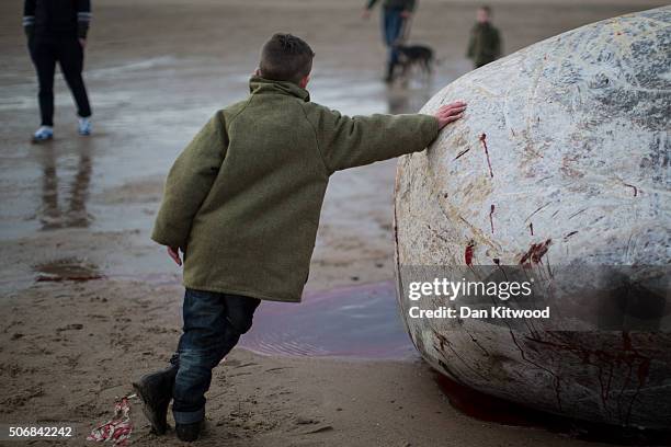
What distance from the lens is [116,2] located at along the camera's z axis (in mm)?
24875

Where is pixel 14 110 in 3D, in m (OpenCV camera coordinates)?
(-3.76, -1.33, 10.74)

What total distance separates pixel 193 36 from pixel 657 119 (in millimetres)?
16958

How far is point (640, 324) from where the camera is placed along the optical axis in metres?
3.10

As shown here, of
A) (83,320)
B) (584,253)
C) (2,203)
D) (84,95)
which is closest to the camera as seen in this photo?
(584,253)

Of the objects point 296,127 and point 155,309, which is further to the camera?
point 155,309

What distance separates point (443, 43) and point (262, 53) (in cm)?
1654

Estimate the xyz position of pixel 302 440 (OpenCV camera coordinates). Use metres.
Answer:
(-0.13, 0.82, 3.45)

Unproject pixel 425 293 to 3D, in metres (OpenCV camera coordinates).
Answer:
(0.36, 0.28, 3.65)

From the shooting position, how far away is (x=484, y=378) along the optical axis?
11.7 feet

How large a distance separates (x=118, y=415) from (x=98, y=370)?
47cm

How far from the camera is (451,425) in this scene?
3604 millimetres

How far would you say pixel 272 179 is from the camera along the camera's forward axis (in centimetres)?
338

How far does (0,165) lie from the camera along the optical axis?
8062mm

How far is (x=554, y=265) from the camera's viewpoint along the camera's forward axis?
3125 millimetres

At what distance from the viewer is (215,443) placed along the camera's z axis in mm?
3449

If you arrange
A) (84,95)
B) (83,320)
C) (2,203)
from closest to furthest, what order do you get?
(83,320)
(2,203)
(84,95)

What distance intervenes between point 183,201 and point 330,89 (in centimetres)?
987

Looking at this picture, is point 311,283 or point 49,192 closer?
point 311,283

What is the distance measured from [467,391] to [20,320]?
2.30 m

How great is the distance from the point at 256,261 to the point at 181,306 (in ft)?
5.64

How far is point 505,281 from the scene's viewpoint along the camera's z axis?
3246 millimetres

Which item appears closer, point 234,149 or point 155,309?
point 234,149
